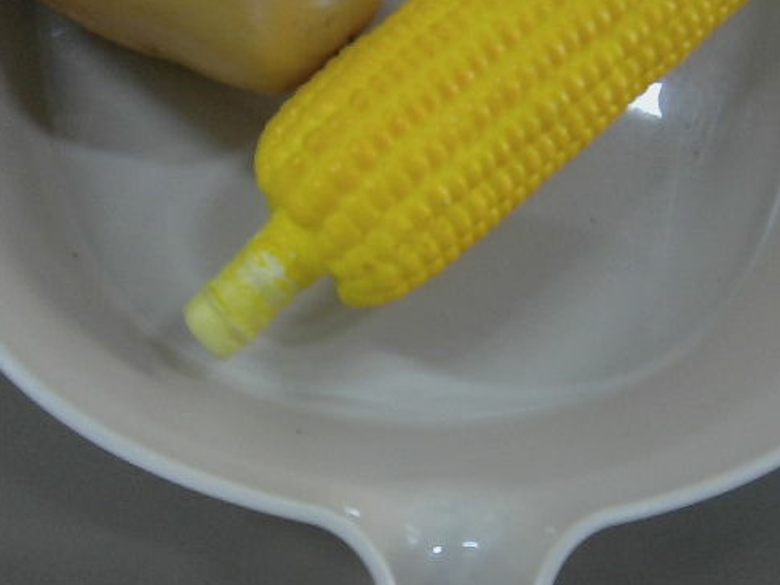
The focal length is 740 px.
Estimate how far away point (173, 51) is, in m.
0.16
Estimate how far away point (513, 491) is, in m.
0.16
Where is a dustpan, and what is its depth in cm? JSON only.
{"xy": [79, 393], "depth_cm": 14.1}
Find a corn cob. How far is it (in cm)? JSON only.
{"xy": [494, 138], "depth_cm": 15.3}
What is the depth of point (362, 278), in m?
0.16
